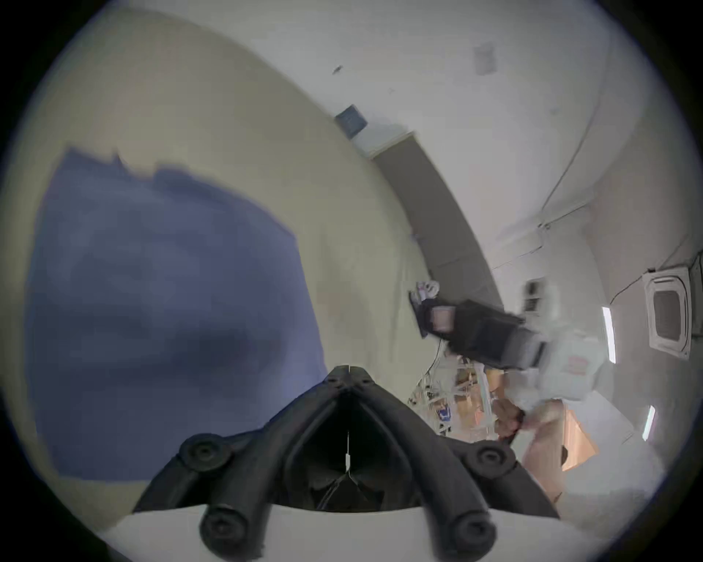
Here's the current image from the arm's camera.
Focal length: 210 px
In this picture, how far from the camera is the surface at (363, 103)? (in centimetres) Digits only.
81.6
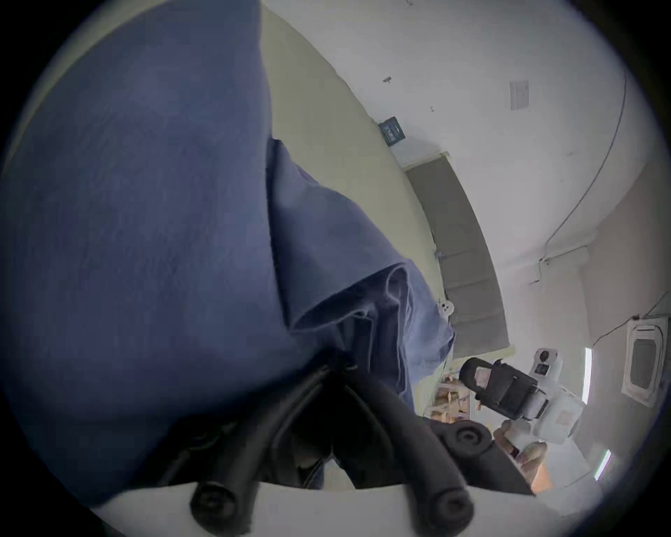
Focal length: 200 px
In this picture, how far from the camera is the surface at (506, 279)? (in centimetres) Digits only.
357.5
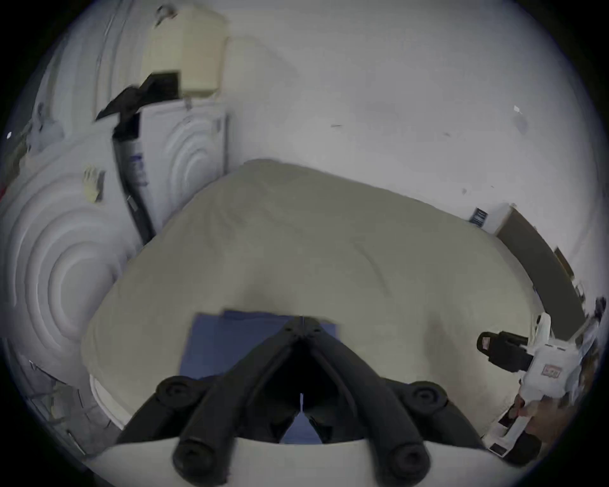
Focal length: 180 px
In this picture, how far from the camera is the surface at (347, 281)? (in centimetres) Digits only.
39.2
